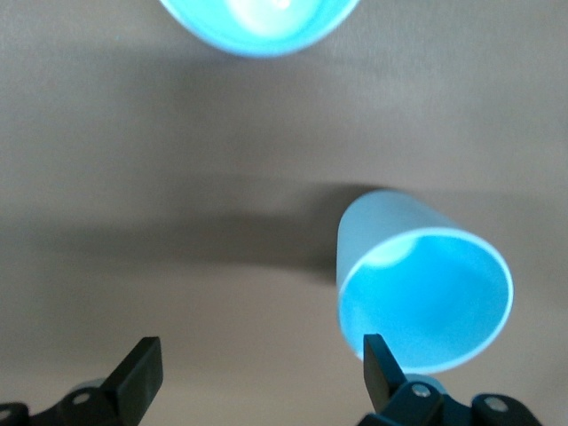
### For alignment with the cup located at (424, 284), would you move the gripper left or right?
right

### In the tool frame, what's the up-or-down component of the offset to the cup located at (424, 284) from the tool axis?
up: 12 mm

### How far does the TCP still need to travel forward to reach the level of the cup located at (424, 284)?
about 44 mm

